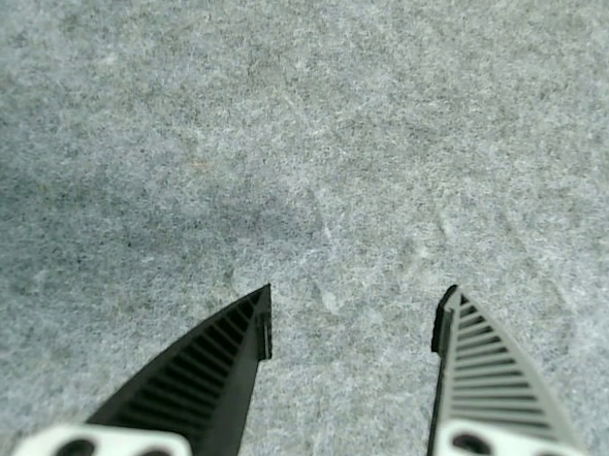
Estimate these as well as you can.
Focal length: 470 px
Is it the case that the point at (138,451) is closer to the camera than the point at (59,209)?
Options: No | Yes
Yes
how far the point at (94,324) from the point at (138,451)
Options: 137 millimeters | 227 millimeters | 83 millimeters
83 millimeters
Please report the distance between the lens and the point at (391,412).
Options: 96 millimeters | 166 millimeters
166 millimeters
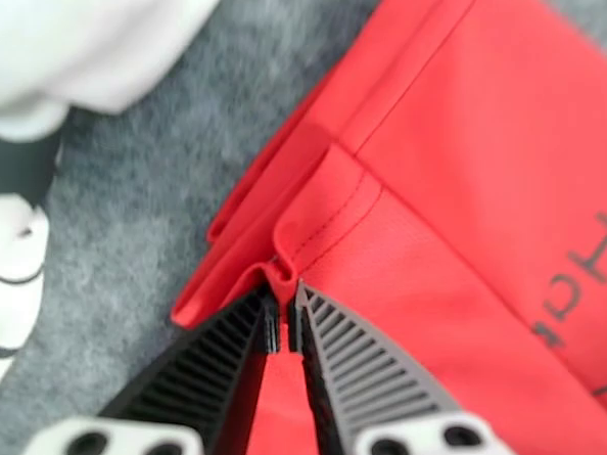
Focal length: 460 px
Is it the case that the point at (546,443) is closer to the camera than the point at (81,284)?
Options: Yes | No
No
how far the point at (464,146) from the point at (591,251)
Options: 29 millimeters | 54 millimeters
54 millimeters
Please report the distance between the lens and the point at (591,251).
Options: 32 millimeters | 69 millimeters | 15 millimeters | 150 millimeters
150 millimeters
